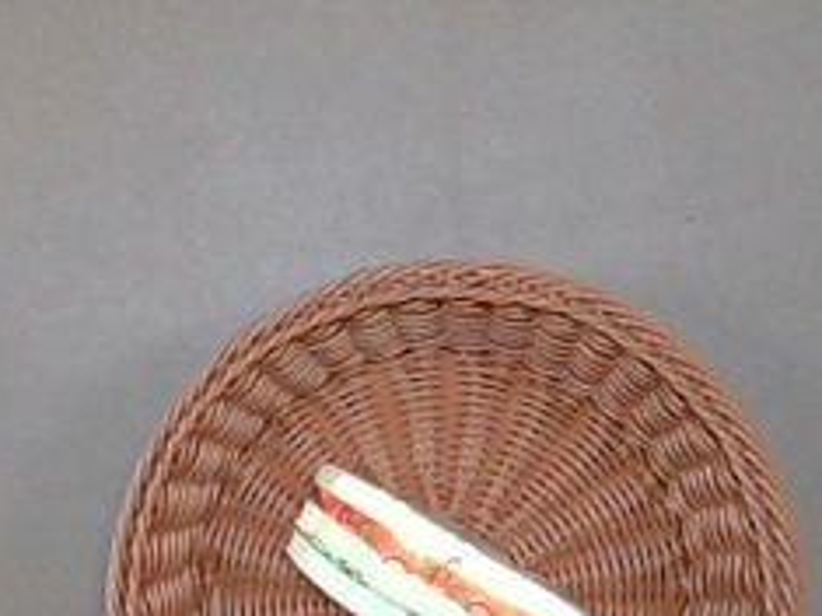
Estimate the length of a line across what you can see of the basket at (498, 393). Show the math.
True size ≈ 29.0 cm
Opposite edges: (110, 603), (795, 603)
Size in the image = 795 - 110 = 685 px
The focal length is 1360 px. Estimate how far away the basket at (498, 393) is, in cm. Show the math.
Distance = focal length * true size / size in the image = 1360 * 29.0 / 685 = 57.6 cm
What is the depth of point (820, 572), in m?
0.622
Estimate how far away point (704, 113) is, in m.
0.625
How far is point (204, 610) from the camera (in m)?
0.621
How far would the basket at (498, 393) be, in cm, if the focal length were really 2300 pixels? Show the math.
Distance = focal length * true size / size in the image = 2300 * 29.0 / 685 = 97.4 cm
